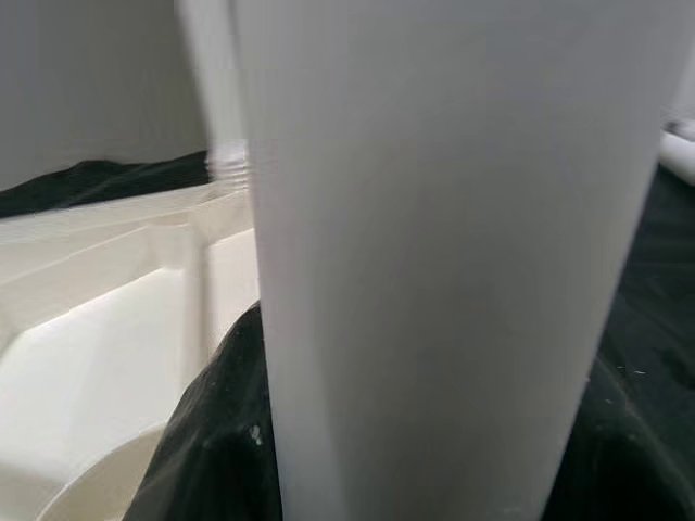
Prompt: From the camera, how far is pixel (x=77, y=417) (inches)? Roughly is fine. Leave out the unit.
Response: 8

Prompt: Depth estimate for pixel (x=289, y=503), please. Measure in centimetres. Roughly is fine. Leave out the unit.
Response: 6

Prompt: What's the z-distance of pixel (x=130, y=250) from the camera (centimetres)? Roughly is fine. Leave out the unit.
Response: 30

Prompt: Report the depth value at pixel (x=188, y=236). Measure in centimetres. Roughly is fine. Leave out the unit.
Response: 30

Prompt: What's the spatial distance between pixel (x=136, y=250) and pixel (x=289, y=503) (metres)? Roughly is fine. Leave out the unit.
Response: 0.28

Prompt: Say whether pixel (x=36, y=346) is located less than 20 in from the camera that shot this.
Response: yep

